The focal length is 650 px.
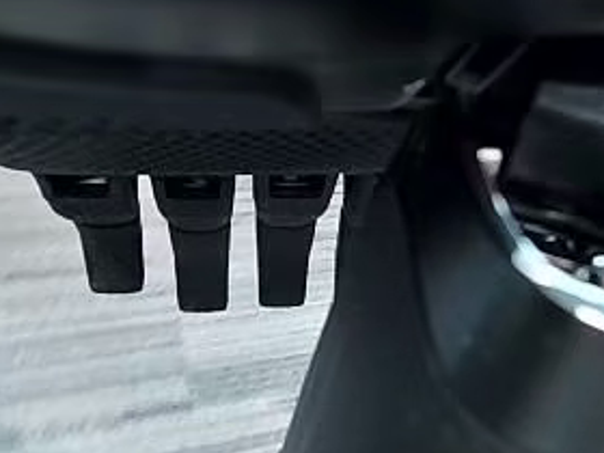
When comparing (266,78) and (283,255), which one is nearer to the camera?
(266,78)

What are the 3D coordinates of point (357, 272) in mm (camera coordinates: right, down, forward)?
(7, 6, 81)

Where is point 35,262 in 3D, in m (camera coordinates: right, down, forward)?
(-0.279, 0.038, 0.677)

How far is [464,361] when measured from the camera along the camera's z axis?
6.5cm

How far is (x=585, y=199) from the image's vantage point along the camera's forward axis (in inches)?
2.87

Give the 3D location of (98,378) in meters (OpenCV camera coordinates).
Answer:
(-0.203, 0.152, 0.643)

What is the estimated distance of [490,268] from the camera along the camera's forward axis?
6.5 cm

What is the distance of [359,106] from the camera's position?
2.92 inches

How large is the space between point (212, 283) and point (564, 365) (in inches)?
4.71

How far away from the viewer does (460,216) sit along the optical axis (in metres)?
0.07

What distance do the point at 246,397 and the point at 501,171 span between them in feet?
2.03

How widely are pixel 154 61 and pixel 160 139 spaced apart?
20 mm

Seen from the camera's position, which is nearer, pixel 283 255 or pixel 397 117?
pixel 397 117

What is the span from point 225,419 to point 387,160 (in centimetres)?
60.4

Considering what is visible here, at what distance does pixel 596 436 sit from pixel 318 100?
0.142 ft

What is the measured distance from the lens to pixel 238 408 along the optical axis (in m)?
0.66

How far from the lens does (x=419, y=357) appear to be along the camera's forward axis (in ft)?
0.23

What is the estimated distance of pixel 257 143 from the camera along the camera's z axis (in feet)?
0.27

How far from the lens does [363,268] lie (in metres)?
0.08
